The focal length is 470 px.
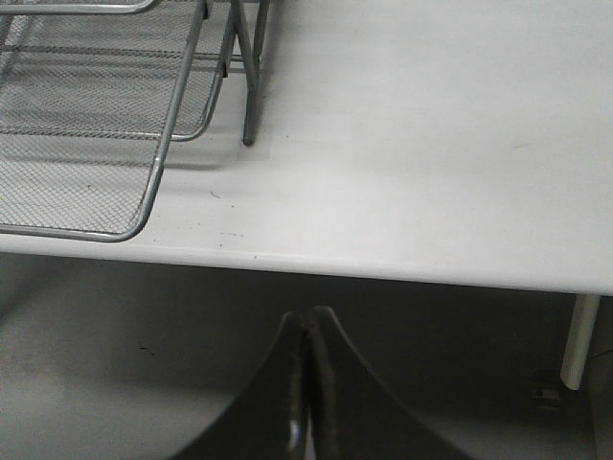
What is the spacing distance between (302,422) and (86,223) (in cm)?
40.3

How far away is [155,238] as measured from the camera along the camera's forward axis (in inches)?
16.26

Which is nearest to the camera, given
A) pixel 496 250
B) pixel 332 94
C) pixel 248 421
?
pixel 248 421

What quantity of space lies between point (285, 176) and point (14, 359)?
106.4cm

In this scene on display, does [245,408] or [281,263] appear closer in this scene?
[245,408]

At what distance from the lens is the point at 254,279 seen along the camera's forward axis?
1.09m

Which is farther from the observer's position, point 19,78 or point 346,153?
point 19,78

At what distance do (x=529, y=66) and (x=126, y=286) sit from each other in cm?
101.4

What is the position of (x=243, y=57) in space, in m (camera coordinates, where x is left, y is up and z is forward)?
(0.054, 0.146, 0.429)

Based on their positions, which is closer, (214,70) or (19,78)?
(214,70)

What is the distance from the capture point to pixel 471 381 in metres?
1.01

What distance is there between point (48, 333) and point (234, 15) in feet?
3.46

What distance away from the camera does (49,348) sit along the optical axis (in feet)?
3.77

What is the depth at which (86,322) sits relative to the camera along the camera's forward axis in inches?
45.87

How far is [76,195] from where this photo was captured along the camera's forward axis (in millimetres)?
436

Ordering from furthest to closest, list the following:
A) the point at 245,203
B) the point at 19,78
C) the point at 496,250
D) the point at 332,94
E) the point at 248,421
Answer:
1. the point at 19,78
2. the point at 332,94
3. the point at 245,203
4. the point at 496,250
5. the point at 248,421

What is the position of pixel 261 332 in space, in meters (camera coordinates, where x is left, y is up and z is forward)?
(0.100, -0.265, 1.108)

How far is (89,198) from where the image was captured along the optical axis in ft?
1.42

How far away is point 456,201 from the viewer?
1.327 ft

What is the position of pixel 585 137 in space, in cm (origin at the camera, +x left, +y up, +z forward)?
(-25.0, 7.2, 42.2)

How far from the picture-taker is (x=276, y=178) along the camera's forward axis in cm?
42.7

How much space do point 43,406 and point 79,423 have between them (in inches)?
3.96

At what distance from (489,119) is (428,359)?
0.73 meters
